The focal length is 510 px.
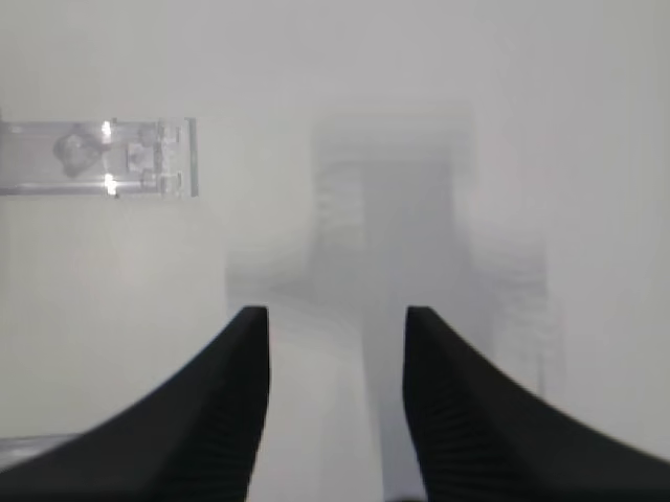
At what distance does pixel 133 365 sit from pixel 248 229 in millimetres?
85

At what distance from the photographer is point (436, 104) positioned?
26.1cm

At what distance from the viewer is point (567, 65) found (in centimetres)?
27.1

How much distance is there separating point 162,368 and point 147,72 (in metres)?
0.141

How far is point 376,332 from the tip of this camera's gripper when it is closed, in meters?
0.144

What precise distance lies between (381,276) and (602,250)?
122 millimetres

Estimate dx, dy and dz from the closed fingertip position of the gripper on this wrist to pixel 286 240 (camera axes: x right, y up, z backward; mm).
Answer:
(-25, 23, -132)

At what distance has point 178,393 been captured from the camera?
79 mm

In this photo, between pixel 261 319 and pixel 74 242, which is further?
pixel 74 242

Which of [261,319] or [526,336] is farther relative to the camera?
[526,336]

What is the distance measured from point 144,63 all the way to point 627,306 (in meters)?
0.279

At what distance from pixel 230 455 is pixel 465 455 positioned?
1.43 inches

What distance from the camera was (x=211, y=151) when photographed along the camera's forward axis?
24.7 centimetres

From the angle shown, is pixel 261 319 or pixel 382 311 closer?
pixel 261 319

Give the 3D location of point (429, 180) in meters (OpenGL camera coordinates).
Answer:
(0.047, 0.028, -0.263)

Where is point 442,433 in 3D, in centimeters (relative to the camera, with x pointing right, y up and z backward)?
(1.8, -3.5, -9.1)

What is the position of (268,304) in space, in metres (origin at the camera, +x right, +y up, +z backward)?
(-0.035, -0.035, -0.254)

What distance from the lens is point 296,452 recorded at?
0.855ft

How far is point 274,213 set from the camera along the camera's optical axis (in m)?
0.253

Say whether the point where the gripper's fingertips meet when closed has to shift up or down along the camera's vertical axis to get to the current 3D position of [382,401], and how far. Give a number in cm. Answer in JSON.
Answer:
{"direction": "down", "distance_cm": 6.1}

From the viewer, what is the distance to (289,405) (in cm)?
25.9

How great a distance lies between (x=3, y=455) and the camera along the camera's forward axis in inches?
9.46

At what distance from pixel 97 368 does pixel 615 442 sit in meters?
0.235

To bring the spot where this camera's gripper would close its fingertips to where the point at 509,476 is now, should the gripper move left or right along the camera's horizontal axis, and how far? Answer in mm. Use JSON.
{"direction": "right", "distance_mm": 20}

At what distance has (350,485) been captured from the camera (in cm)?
26.6
